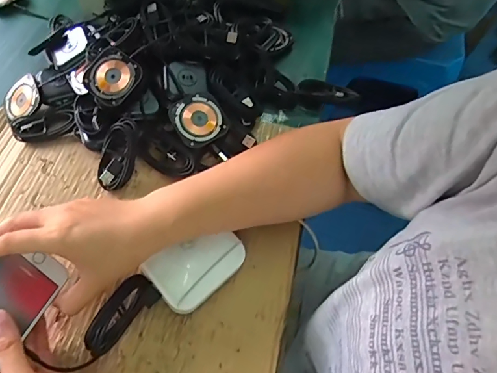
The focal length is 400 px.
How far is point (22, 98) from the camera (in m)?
0.504
